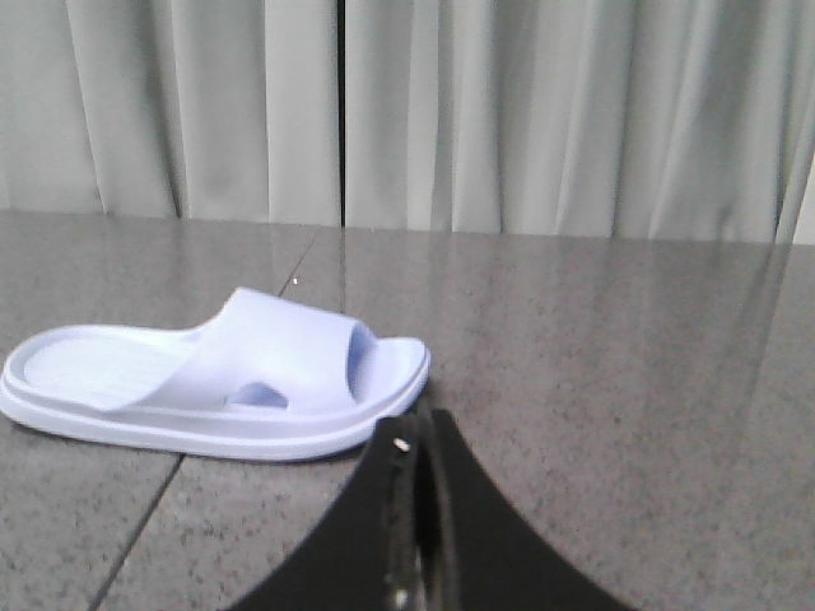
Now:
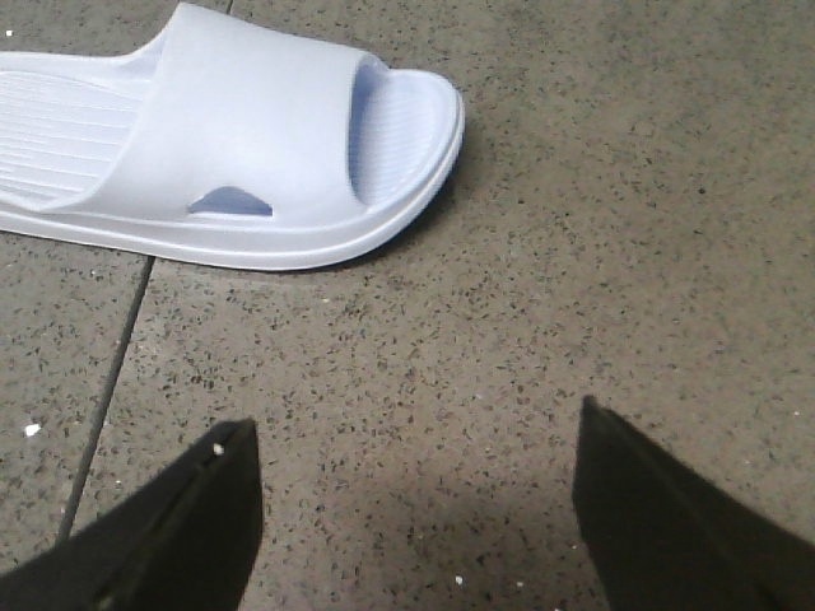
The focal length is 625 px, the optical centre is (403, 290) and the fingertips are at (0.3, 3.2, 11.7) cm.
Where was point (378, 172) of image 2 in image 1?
[367, 388]
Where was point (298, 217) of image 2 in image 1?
[307, 407]
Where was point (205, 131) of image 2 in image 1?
[247, 347]
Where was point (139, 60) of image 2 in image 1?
[195, 334]
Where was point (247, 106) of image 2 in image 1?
[279, 336]
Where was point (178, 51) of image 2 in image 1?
[234, 311]
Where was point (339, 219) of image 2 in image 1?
[338, 410]
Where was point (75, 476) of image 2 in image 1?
[93, 598]
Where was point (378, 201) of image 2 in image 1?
[367, 401]
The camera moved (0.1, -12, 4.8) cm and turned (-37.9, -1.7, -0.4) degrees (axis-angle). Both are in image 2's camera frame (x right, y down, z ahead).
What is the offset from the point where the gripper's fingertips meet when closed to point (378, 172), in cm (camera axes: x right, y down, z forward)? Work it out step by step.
Match in image 1: (367, 388)
Lens distortion: small
With the camera's turn undone = (367, 388) rotated by (37.9, 1.7, 0.4) degrees = (384, -56)
Shift in y = -56 − 172 = -228 px
Pixels from centre = -56 − 290 = -346 px
Depth = (focal length × move down − pixels from centre × move ahead) / shift = (625 × (-12) − (-346) × 4.8) / (-228) = (-7500 − (-1660.8)) / (-228) = -5839.2 / (-228) = 25.6 cm
Right of the camera = (x − centre x) × depth / focal length = (378 − 403) × 25.6 / 625 = -1.0 cm
Down from the camera = (y − centre y) × depth / focal length = (172 − 290) × 25.6 / 625 = -4.8 cm
From the fingertips = (right, down, depth) − fingertips = (-1.0, -4.8, 25.6) − (0.3, 3.2, 11.7) = (-1.3, -8.0, 13.9) cm
Would the fingertips close on that exact spot? no
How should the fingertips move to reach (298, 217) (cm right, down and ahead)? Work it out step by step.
Match in image 1: (307, 407)
Lens distortion: small
With the camera's turn undone = (307, 407) rotated by (37.9, 1.7, 0.4) degrees = (318, -33)
Shift in y = -33 − 217 = -250 px
Pixels from centre = -33 − 290 = -323 px
Depth = (focal length × move down − pixels from centre × move ahead) / shift = (625 × (-12) − (-323) × 4.8) / (-250) = (-7500 − (-1550.4)) / (-250) = -5949.6 / (-250) = 23.8 cm
Right of the camera = (x − centre x) × depth / focal length = (298 − 403) × 23.8 / 625 = -4.0 cm
Down from the camera = (y − centre y) × depth / focal length = (217 − 290) × 23.8 / 625 = -2.8 cm
From the fingertips = (right, down, depth) − fingertips = (-4.0, -2.8, 23.8) − (0.3, 3.2, 11.7) = (-4.3, -6.0, 12.1) cm
Would the fingertips close on that exact spot? no
